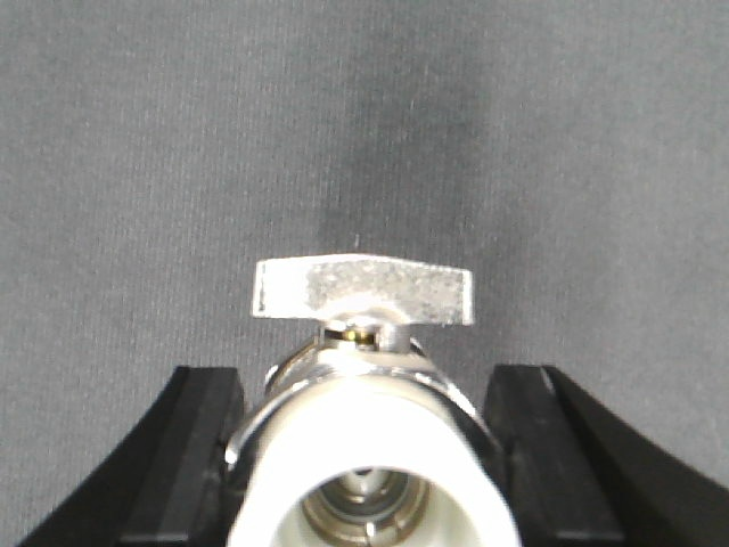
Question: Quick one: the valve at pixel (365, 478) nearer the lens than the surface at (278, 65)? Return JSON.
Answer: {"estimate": true}

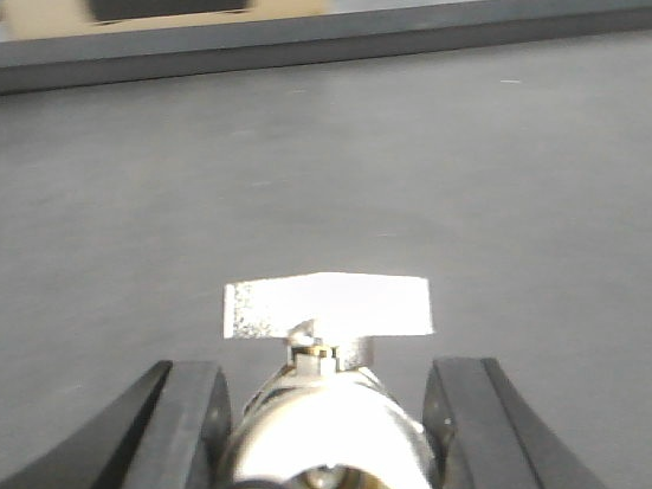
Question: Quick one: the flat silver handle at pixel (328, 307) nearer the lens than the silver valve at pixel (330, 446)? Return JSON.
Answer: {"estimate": false}

